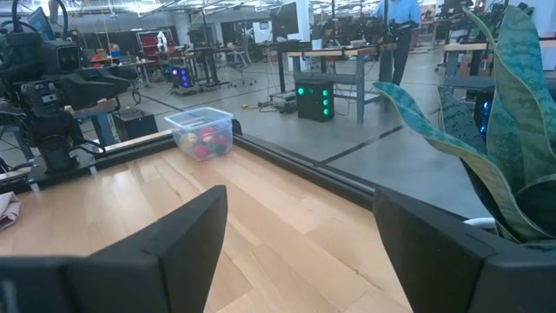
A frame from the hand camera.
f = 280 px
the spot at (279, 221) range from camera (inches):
15.5
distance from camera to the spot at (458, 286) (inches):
2.6
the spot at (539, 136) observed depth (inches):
6.0
